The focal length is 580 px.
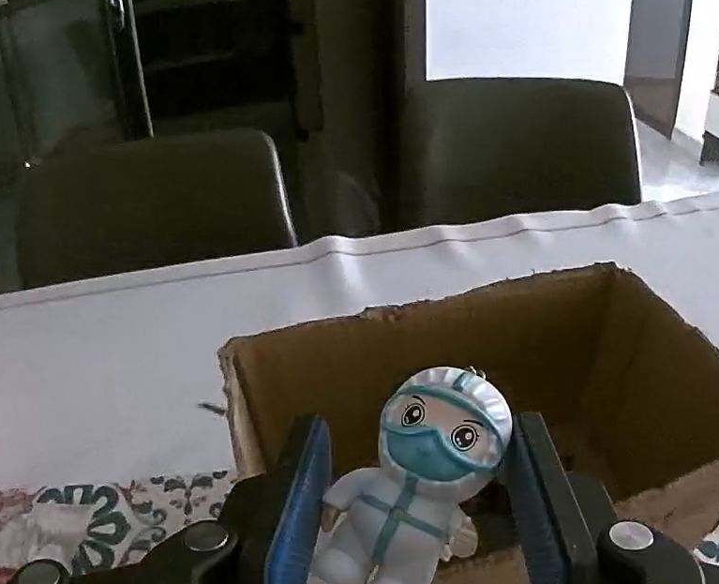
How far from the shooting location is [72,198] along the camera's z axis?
64.6 centimetres

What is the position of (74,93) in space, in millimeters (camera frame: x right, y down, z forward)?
(-775, -523, 1349)

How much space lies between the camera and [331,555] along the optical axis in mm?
106

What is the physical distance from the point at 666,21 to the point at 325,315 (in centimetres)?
344.6

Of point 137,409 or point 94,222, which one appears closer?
point 137,409

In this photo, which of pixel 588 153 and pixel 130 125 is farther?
pixel 130 125

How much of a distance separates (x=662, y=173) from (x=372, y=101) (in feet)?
5.423

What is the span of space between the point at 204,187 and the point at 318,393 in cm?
41.9

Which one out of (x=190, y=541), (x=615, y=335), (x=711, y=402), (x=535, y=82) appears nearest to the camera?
(x=190, y=541)

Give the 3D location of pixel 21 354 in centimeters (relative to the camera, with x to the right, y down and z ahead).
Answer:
(-35.4, 6.5, 52.4)

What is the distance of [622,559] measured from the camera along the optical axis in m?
0.068

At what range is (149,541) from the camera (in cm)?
35.6

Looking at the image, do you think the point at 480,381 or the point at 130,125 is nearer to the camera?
the point at 480,381

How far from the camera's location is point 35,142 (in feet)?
4.615

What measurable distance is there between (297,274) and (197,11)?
115.8 cm

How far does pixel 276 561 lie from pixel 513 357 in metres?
0.279

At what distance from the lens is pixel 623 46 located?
1.408m

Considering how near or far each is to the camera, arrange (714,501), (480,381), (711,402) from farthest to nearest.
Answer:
(711,402), (714,501), (480,381)

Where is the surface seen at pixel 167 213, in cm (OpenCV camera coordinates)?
(-23.0, -9.2, 65.7)

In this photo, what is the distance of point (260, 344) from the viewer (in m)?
0.287

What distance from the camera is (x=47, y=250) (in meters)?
0.652

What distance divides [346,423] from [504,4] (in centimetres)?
130.6

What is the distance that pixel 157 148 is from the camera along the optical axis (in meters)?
0.648
